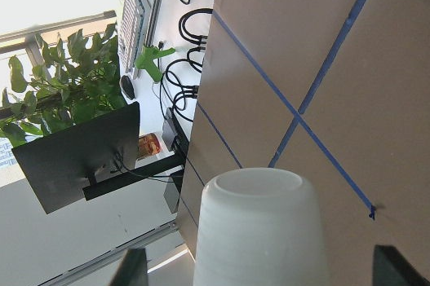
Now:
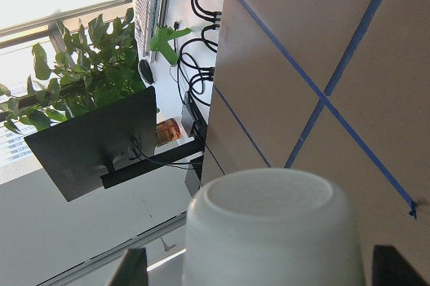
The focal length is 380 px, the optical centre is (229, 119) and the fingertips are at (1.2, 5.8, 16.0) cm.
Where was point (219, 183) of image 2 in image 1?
[222, 177]
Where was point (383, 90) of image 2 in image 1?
[347, 110]
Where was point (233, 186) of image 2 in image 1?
[233, 178]
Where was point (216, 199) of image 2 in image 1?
[223, 185]
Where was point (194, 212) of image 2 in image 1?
[208, 194]
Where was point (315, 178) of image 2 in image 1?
[290, 173]
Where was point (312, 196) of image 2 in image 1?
[288, 184]
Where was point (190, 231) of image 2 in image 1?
[205, 207]
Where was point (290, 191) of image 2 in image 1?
[273, 181]
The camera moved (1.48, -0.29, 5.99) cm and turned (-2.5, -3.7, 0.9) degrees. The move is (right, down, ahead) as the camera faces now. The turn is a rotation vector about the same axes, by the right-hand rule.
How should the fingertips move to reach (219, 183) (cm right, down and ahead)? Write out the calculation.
In image 1: (222, 177)
Lens distortion: small
Without the rotation = (222, 177) rotated by (2.5, 3.7, -0.9) degrees = (247, 160)
Parallax in x = 247 - 219 = 28 px
Pixels from centre = 247 - 229 = 18 px
Depth = (focal length * move right - pixels from centre * move ahead) / parallax = (380 * 1.48 - 18 * 5.99) / 28 = (562.4 - 107.82) / 28 = 454.58 / 28 = 16.2 cm
Right of the camera = (x - centre x) * depth / focal length = (219 - 229) * 16.2 / 380 = -0.4 cm
Down from the camera = (y - centre y) * depth / focal length = (183 - 119) * 16.2 / 380 = 2.7 cm
Offset = (right, down, depth) - fingertips = (-0.4, 2.7, 16.2) - (1.2, 5.8, 16.0) = (-1.6, -3.1, 0.2) cm
Between the fingers? no
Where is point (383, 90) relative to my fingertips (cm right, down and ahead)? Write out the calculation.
In image 1: (347, 110)
Lens distortion: small
Without the rotation = (347, 110) rotated by (2.5, 3.7, -0.9) degrees = (374, 91)
Parallax in x = 374 - 383 = -9 px, too small to triangulate
Estimated depth ~ 37.3 cm
Right of the camera = (x - centre x) * depth / focal length = (383 - 229) * 37.3 / 380 = 15.1 cm
Down from the camera = (y - centre y) * depth / focal length = (90 - 119) * 37.3 / 380 = -2.8 cm
Offset = (right, down, depth) - fingertips = (15.1, -2.8, 37.3) - (1.2, 5.8, 16.0) = (13.9, -8.6, 21.3) cm
Between the fingers? no
